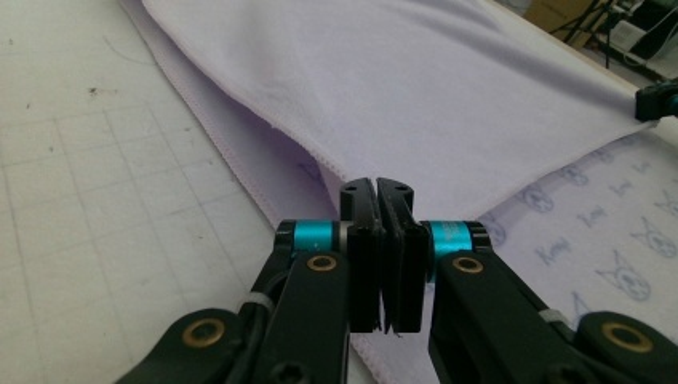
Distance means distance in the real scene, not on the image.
[request] If I drew a straight line from the spot at pixel <414, 80> to the spot at pixel <557, 352>, how long would it be? No need to be exact. Use a full sentence.
[reply] The direct distance between the spot at pixel <414, 80> and the spot at pixel <557, 352> works out to 232 millimeters.
[request] Out of the spot at pixel <557, 352> and the spot at pixel <414, 80>, which is closer in? Use a full sentence.
[reply] When the spot at pixel <557, 352> and the spot at pixel <414, 80> are compared by distance to the camera, the closer is the spot at pixel <557, 352>.
[request] Please determine whether the spot at pixel <224, 152> is closer to the camera than the spot at pixel <581, 29>. Return a boolean.
[reply] True
[request] Which sits further from the lens, the spot at pixel <658, 242> or the spot at pixel <21, 44>? Use a full sentence.
[reply] Of the spot at pixel <21, 44> and the spot at pixel <658, 242>, the more distant from the viewpoint is the spot at pixel <658, 242>.
[request] Depth of the spot at pixel <634, 160> from the viewer? No need to be exact. Use a full sentence.
[reply] The distance between the camera and the spot at pixel <634, 160> comes out to 279 millimeters.
